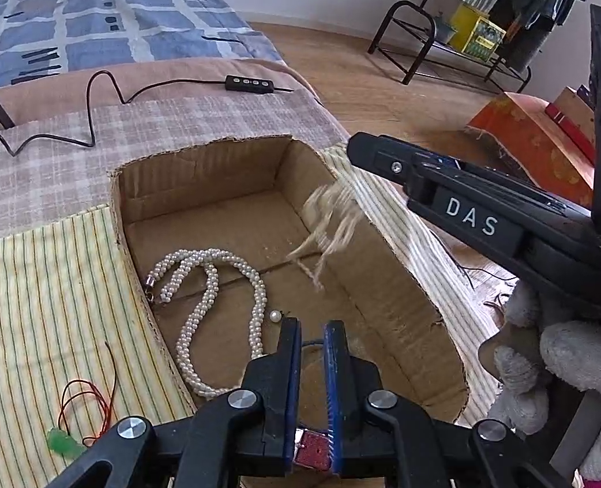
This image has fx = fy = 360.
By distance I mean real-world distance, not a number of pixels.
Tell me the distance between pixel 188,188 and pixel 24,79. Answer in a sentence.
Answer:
A string stretched from pixel 188,188 to pixel 24,79 would measure 35.6 cm.
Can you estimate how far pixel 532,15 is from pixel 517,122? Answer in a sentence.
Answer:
The real-world distance between pixel 517,122 and pixel 532,15 is approximately 85.3 cm.
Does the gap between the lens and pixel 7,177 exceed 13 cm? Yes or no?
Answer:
Yes
